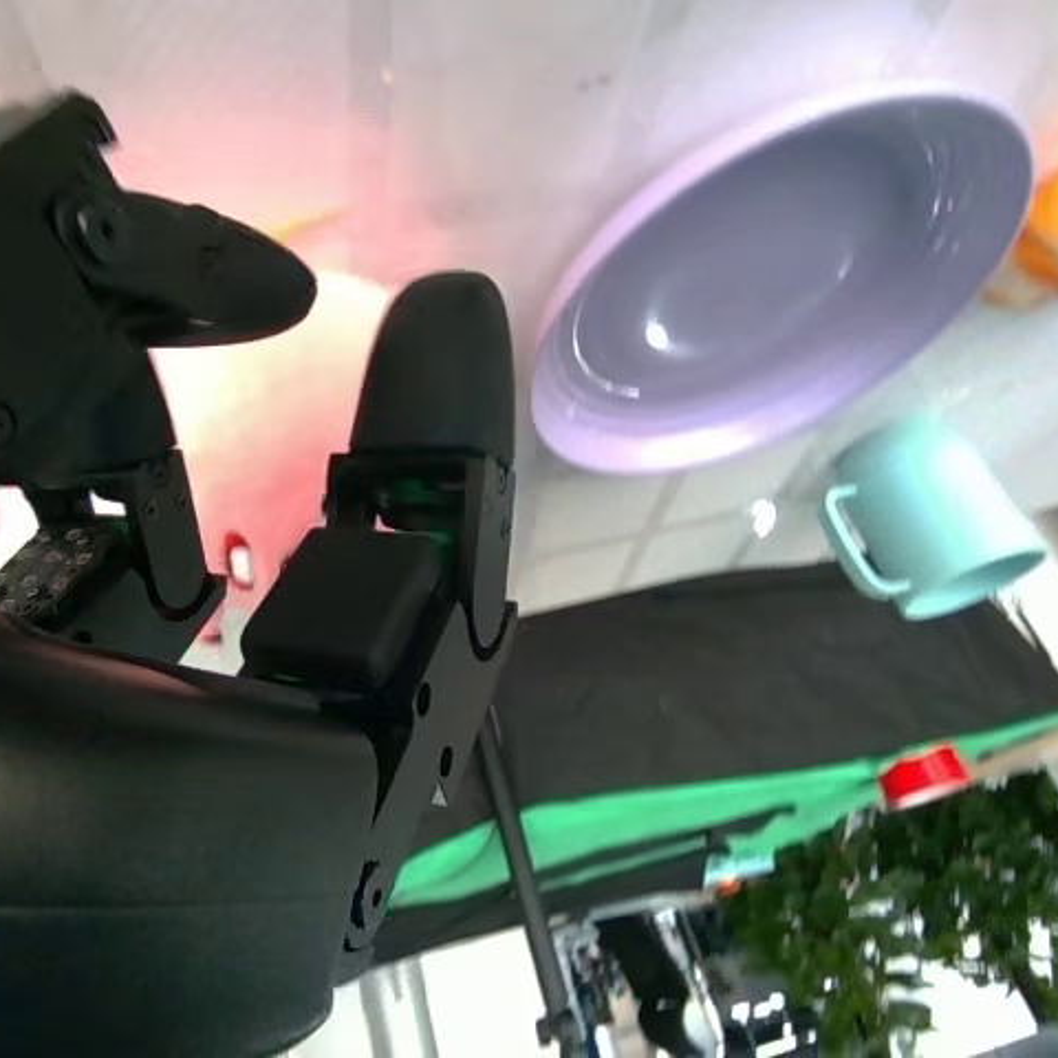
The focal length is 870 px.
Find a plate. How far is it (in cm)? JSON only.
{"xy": [792, 274], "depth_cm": 35.4}
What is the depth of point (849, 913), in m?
3.858
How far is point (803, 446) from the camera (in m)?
0.493
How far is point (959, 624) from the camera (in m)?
1.017
